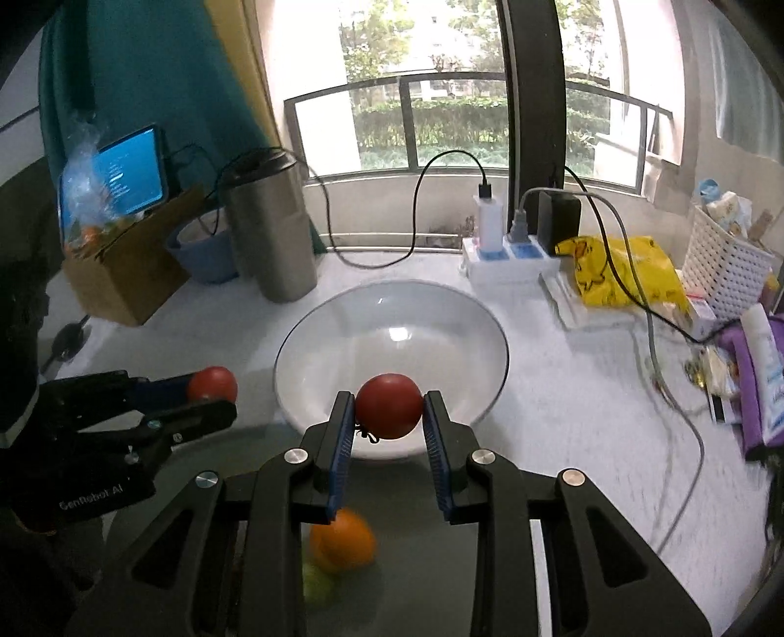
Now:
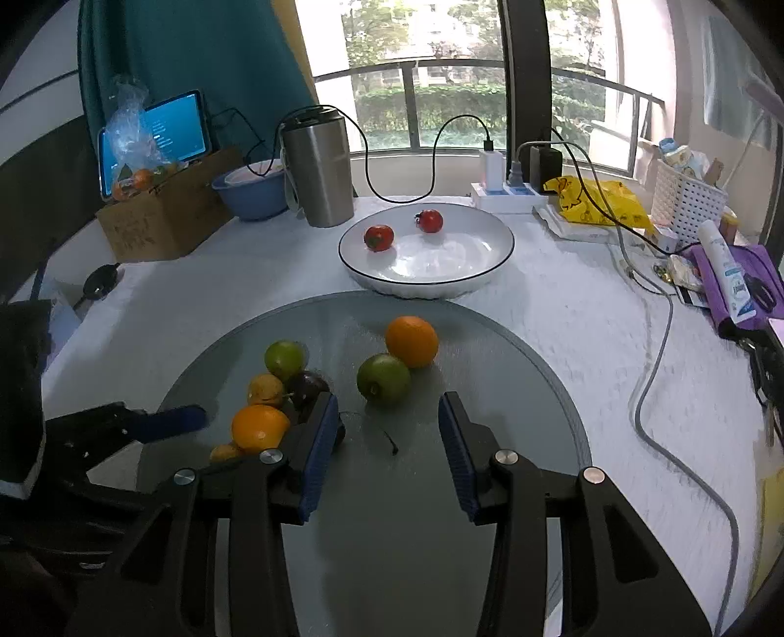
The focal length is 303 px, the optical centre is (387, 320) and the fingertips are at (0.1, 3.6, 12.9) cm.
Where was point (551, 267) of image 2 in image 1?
[557, 385]
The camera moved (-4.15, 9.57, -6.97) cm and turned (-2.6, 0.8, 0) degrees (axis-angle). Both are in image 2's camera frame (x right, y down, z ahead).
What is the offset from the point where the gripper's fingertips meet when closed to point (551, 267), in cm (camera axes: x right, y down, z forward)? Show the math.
Same point in image 1: (557, 385)
Lens distortion: too large to triangulate
Estimated depth ~ 27.6 cm
Right of the camera ~ 17.0 cm
Down from the camera ~ -5.4 cm
Offset = (right, down, depth) - fingertips = (17.0, -5.4, 27.6) - (0.1, 3.6, 12.9) = (16.9, -9.0, 14.7) cm
Would closing now pinch that exact spot? no
